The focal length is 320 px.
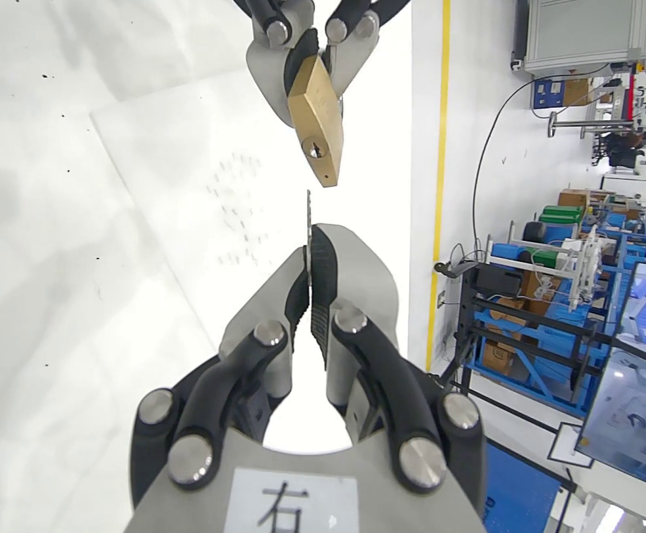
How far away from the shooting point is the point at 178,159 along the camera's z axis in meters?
0.241

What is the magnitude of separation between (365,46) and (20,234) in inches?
9.81

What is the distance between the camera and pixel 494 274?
2.236 metres

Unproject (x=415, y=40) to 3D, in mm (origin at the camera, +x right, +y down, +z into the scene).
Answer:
(493, -1176, 1548)

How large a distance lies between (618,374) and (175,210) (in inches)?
97.96

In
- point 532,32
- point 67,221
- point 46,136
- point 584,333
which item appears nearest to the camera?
point 46,136

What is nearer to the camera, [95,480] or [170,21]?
[170,21]

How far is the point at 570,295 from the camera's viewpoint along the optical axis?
2617mm

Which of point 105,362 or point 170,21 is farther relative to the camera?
point 105,362

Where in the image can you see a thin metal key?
[309, 218]

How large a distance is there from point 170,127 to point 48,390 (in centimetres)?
23.2

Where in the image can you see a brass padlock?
(317, 119)

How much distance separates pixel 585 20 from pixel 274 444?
337.0 cm

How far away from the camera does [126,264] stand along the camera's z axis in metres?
0.238

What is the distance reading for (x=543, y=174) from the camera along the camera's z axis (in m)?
3.929

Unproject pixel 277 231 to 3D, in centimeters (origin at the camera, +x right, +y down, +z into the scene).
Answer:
(-4.6, -3.8, 32.9)

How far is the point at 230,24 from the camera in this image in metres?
0.240

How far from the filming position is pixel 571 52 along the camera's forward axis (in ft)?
7.520

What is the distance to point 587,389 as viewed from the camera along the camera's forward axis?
2247 millimetres
